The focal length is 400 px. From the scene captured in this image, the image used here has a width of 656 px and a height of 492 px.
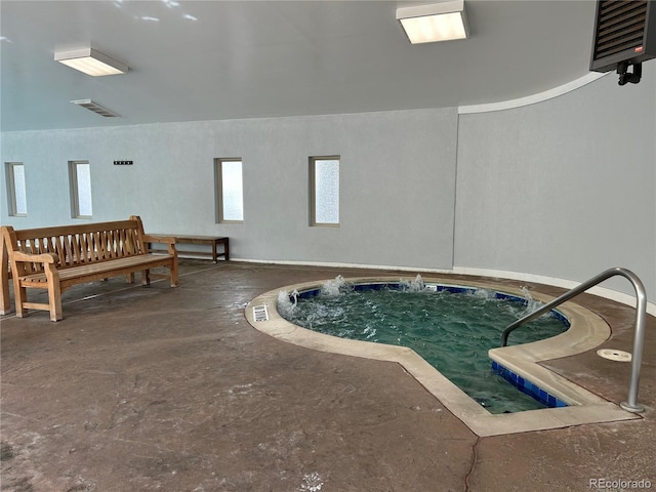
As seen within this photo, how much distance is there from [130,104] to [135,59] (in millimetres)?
1835

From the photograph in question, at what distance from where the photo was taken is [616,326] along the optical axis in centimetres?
355

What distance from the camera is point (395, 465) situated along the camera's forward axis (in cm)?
169

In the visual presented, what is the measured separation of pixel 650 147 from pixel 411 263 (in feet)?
11.6

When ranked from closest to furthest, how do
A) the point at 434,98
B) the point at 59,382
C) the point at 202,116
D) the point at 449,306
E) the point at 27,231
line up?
1. the point at 59,382
2. the point at 27,231
3. the point at 449,306
4. the point at 434,98
5. the point at 202,116

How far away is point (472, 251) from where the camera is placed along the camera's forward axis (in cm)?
647

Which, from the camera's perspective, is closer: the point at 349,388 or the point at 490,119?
the point at 349,388

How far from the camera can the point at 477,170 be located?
631cm

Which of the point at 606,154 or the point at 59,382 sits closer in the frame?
the point at 59,382

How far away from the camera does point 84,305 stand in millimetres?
4398

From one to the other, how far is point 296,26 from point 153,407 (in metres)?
4.03

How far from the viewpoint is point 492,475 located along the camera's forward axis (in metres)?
1.61

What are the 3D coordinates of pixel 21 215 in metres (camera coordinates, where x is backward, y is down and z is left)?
(-9.66, -0.73, 7.41)

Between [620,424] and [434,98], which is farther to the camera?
[434,98]

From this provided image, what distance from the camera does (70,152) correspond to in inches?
348

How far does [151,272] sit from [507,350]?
5.01 metres

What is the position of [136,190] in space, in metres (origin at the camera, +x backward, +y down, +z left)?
(-8.39, -1.17, 4.01)

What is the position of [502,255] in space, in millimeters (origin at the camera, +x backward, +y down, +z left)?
(-6223, 151, -2716)

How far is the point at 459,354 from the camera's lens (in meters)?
3.46

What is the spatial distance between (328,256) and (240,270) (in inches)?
61.6

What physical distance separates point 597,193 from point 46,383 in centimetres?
571

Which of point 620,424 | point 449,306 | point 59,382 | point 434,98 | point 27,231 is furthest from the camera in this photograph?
point 434,98

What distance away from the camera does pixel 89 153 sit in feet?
28.5
